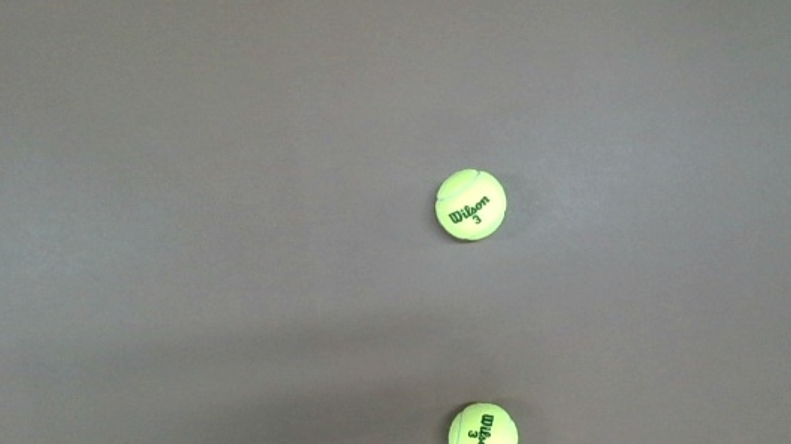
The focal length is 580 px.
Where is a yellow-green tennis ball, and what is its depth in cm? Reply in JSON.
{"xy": [472, 197], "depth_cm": 53.7}
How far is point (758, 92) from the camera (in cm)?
59.2
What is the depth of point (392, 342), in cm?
60.7
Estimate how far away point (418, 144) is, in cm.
59.7
